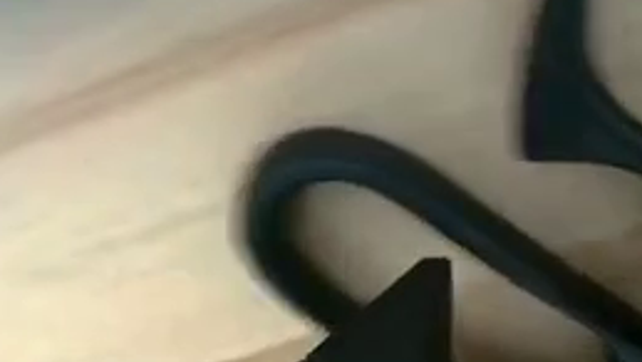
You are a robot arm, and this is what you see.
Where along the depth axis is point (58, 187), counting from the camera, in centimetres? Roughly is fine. 13 cm from the camera.
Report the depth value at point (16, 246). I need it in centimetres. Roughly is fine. Depth: 14 cm.
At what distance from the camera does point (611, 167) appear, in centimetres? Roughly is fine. Approximately 11 cm.
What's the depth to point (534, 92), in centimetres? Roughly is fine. It's roughly 10 cm from the lens.
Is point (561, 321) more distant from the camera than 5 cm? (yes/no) Yes.
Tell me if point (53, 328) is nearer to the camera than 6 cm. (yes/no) No.
